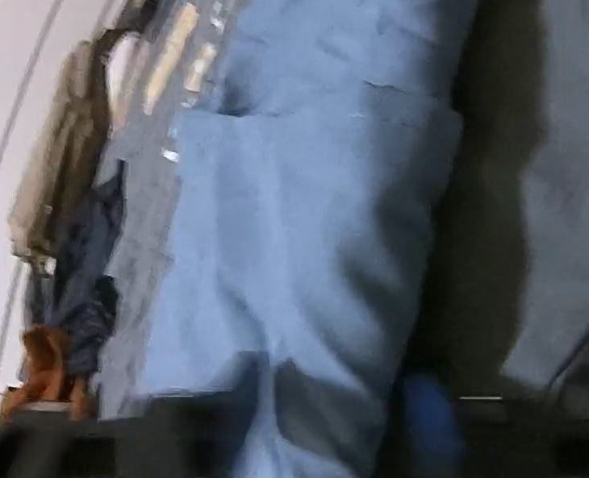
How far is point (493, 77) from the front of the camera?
0.530 feet

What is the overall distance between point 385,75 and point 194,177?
15.9 centimetres

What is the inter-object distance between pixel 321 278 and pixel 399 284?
0.020 meters

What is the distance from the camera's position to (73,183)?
4.867 feet

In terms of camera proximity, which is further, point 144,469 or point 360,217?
point 360,217

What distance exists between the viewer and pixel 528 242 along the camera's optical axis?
14.0 cm

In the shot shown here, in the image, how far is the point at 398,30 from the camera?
162 mm

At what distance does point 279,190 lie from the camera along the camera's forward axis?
0.610ft

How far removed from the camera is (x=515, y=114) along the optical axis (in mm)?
151

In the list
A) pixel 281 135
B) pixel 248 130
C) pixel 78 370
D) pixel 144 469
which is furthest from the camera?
pixel 78 370

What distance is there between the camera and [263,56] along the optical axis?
0.298m

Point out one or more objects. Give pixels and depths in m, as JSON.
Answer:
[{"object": "patch pocket", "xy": [315, 158], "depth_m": 0.170}]

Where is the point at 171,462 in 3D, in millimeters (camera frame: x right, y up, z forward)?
(-18, -33, 83)

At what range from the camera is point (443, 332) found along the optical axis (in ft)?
0.527

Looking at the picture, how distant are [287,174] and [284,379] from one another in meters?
0.063

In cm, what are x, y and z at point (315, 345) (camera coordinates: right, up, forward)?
(0.5, -2.7, 15.3)

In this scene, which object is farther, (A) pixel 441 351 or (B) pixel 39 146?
(B) pixel 39 146

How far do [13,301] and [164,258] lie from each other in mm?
1503
